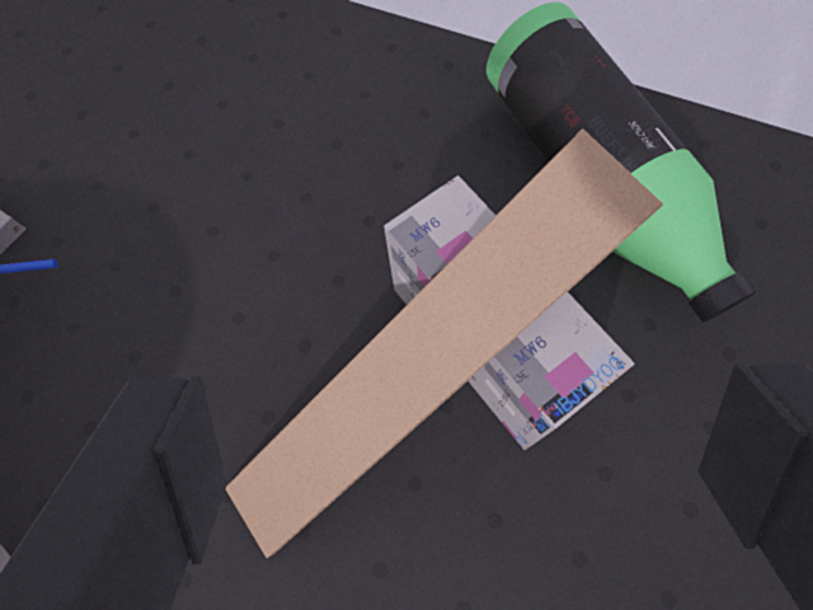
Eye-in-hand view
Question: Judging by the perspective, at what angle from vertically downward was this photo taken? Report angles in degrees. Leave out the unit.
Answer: 21

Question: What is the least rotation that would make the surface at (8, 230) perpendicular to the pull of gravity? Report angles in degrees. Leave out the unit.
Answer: 89

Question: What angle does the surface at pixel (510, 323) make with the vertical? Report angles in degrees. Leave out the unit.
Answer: 60

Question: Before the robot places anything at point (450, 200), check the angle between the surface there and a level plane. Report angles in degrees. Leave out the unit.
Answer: 0

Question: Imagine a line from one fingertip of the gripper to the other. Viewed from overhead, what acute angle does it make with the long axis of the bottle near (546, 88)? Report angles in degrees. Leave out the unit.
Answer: 65

